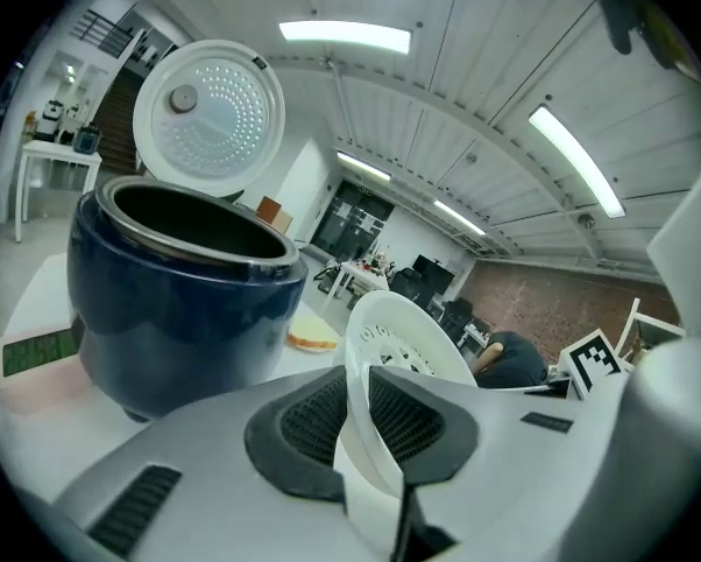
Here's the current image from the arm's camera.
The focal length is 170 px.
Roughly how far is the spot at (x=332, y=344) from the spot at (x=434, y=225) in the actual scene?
16.2 feet
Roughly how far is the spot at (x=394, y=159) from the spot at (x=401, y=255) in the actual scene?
8.3 feet
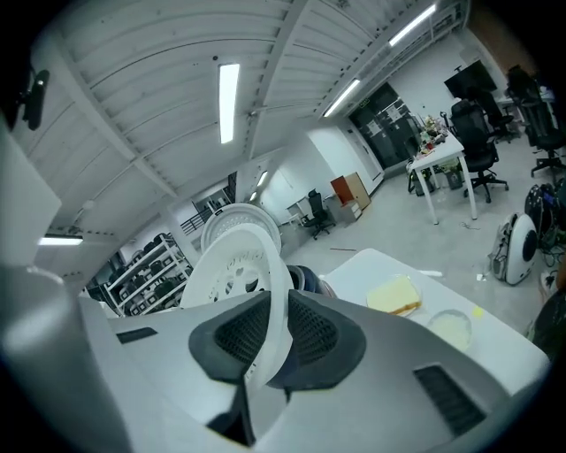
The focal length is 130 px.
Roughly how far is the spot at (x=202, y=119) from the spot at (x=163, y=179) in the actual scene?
4.5 feet
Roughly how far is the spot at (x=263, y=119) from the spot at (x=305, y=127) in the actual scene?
3.9 feet
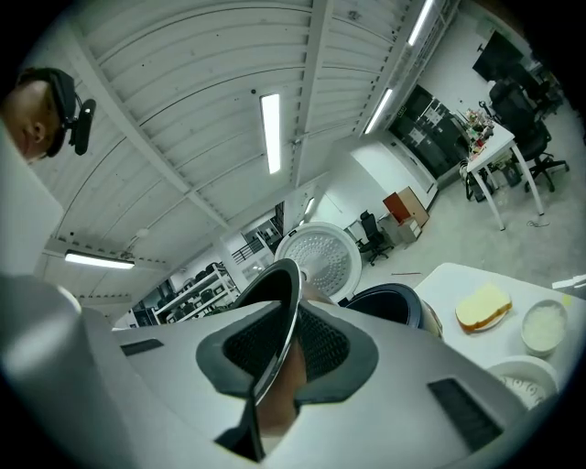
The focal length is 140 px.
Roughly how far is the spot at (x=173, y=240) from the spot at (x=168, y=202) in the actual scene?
3.7 feet
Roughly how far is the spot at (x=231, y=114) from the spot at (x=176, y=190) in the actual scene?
4.2 feet
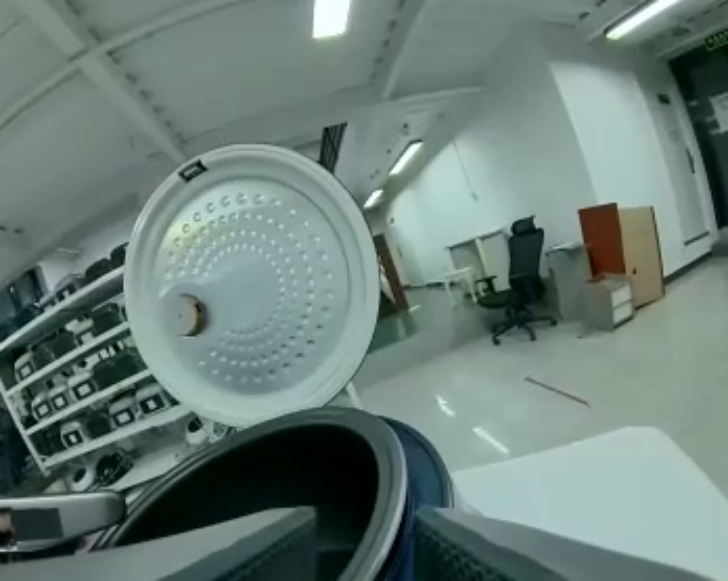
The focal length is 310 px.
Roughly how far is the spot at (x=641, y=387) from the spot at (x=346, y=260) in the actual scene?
6.6 feet
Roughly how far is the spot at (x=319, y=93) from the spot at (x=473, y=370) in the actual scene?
9.7 feet
